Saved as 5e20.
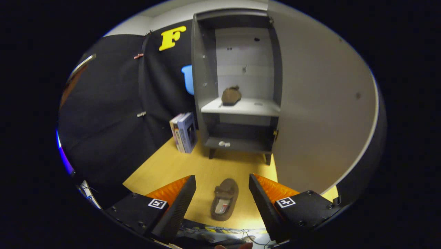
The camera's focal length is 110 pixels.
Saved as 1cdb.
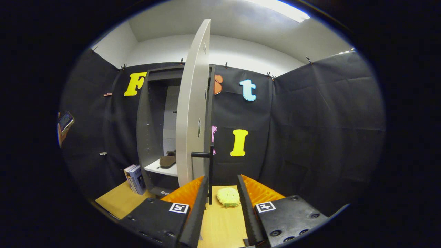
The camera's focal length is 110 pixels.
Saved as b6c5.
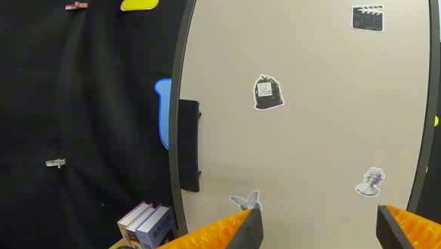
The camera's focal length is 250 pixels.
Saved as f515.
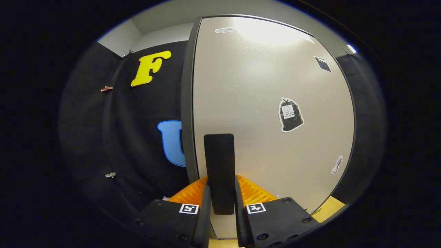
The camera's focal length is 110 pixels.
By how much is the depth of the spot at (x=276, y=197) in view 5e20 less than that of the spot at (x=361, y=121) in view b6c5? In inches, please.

7.6 inches

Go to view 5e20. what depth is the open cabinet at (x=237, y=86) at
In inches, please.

approx. 25.2 inches

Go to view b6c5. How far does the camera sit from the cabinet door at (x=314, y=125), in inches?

approx. 11.5 inches

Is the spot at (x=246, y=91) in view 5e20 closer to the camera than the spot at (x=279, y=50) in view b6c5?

no

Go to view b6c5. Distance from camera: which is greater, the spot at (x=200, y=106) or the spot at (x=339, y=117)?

the spot at (x=200, y=106)

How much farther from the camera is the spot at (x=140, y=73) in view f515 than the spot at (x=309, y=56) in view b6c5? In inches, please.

10.4 inches

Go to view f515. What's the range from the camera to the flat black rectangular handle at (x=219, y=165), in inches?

approx. 4.1 inches

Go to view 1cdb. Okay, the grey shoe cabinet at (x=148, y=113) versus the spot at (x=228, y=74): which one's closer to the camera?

the grey shoe cabinet at (x=148, y=113)

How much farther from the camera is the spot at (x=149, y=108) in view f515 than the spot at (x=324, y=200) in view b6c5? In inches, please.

10.8 inches

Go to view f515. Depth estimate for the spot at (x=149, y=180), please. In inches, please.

approx. 21.4 inches

